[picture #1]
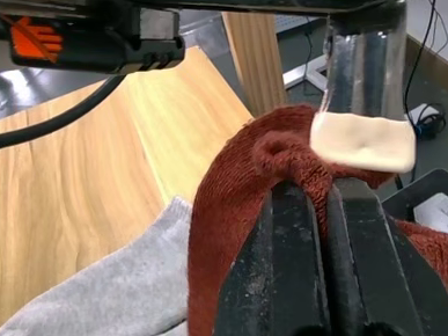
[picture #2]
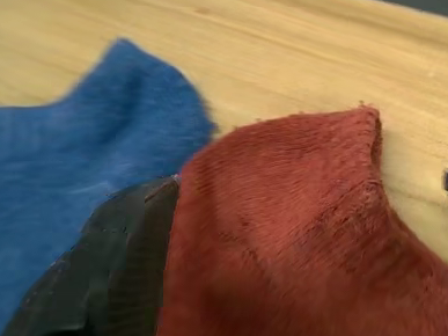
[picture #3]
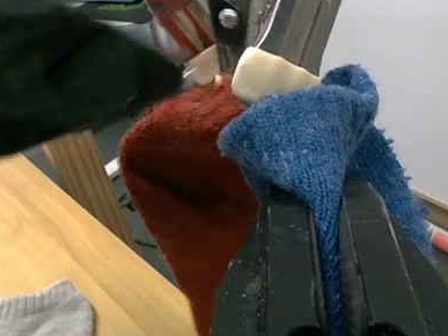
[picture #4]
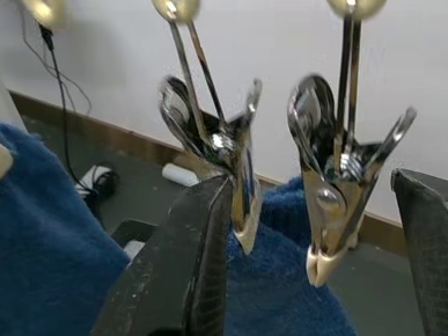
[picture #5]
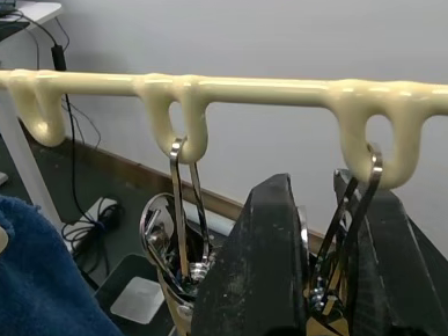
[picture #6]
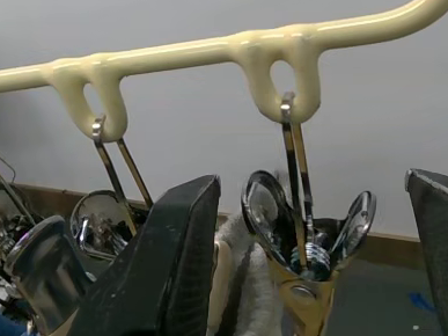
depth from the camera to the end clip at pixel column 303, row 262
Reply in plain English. Seen from the camera, the end clip at pixel column 303, row 262 lies at a depth of 5.1 inches.
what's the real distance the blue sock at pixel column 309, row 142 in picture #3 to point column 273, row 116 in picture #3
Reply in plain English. Straight-line distance, the blue sock at pixel column 309, row 142 in picture #3 to point column 273, row 116 in picture #3: 0.3 inches.
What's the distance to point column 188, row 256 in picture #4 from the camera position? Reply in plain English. The range from the camera to point column 188, row 256 in picture #4 is 2.8 inches.
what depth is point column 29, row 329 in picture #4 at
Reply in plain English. The distance between the lens and point column 29, row 329 in picture #4 is 8.6 inches.
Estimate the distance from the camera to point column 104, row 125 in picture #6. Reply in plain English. The distance from the camera to point column 104, row 125 in picture #6 is 5.8 inches.
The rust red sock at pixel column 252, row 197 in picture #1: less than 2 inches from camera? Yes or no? No
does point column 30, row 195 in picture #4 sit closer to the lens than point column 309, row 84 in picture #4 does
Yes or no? No
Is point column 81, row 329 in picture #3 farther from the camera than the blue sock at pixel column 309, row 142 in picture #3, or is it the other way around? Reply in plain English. Of the two, point column 81, row 329 in picture #3 and the blue sock at pixel column 309, row 142 in picture #3, the farther is point column 81, row 329 in picture #3.
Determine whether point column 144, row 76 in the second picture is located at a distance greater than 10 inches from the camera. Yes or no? No
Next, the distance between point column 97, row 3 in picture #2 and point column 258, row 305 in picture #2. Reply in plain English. A string stretched from point column 97, row 3 in picture #2 to point column 258, row 305 in picture #2 would measure 5.4 inches.
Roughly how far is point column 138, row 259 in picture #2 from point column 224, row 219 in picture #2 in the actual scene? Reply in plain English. The distance separating point column 138, row 259 in picture #2 and point column 224, row 219 in picture #2 is roughly 2.0 inches.
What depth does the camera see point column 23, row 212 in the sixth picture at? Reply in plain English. The distance between the camera and point column 23, row 212 in the sixth picture comes out to 5.8 inches.
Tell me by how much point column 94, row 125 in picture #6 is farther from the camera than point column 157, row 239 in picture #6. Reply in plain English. How much farther point column 94, row 125 in picture #6 is than point column 157, row 239 in picture #6 from the camera: 2.9 inches.
